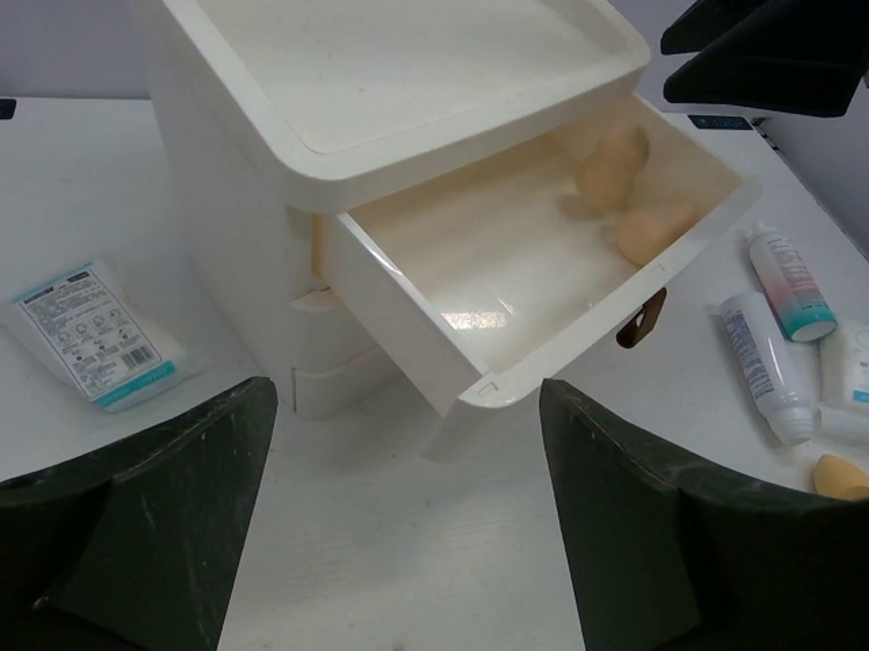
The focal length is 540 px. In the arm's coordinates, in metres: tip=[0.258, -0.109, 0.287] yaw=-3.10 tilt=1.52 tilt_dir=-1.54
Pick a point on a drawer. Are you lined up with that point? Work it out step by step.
Drawer: at (481, 274)
Spot straight below the gripper: (335, 582)
Gap right in the image ≈ 0.061 m
Gap up in the image ≈ 0.147 m
Image right, in the arm's axes = (cos(yaw), sin(yaw)) = (cos(-3.10), sin(-3.10)) = (-0.999, -0.042)
Image up, in the arm's axes = (-sin(yaw), cos(yaw)) = (0.042, -0.999)
Move = gap right × image right + gap up × image up = 0.061 × (-0.999, -0.042) + 0.147 × (0.042, -0.999) = (-0.055, -0.149) m
Goal = tip + move = (0.258, -0.109) + (-0.055, -0.149) = (0.203, -0.258) m
Distance to move = √((-0.055)² + (-0.149)²) = 0.159 m
Lined up (within 0.02 m)? 0.159 ≥ 0.02, so no
